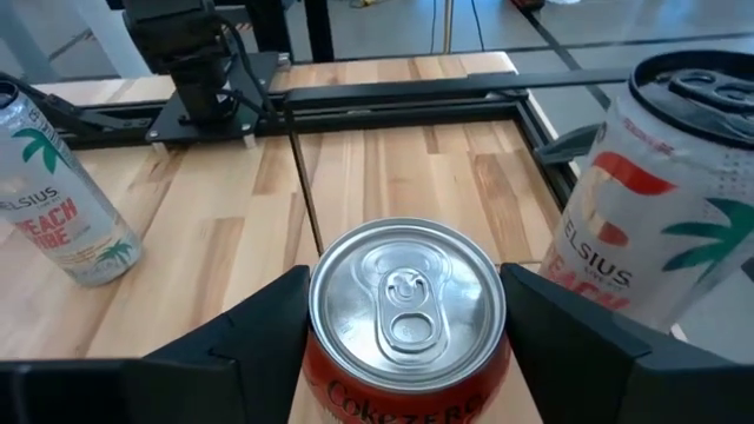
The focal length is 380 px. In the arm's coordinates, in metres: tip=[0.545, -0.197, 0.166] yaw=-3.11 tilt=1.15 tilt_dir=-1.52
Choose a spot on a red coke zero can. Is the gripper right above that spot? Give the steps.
Red coke zero can: pixel (405, 312)
Where the gripper would land: (411, 279)
Error right in the picture ≈ -0.002 m
Error up in the picture ≈ -0.013 m
Picture right, in the arm's axes = (cos(yaw), sin(yaw)) = (cos(-3.11), sin(-3.11)) = (-1.000, -0.032)
Picture up, in the arm's axes = (-sin(yaw), cos(yaw)) = (0.032, -1.000)
Move = error right × picture right + error up × picture up = -0.002 × (-1.000, -0.032) + (-0.013) × (0.032, -1.000) = (0.002, 0.013) m
New position = tip + move = (0.545, -0.197) + (0.002, 0.013) = (0.547, -0.184) m
Distance to move = √(0.002² + 0.013²) = 0.013 m
Lined up (within 0.02 m)? 0.013 < 0.02, so yes
